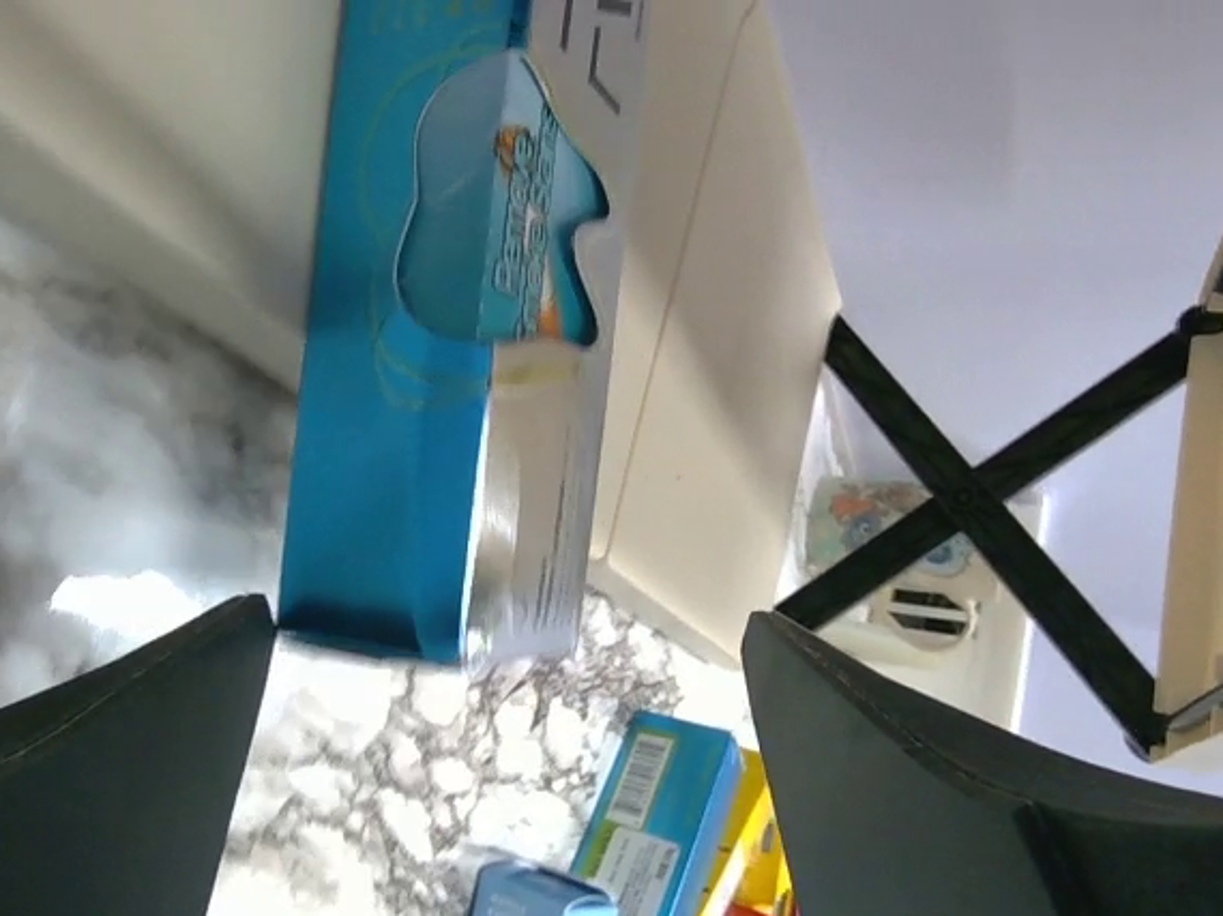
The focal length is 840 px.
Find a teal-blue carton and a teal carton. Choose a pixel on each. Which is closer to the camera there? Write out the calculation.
Teal-blue carton: at (649, 848), depth ≈ 35.0 cm
Teal carton: at (485, 116), depth ≈ 13.9 cm
Comparison: 13.9 < 35.0
Closer to the camera: teal carton
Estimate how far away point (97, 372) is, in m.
0.152
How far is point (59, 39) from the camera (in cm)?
11.1
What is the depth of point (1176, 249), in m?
0.480
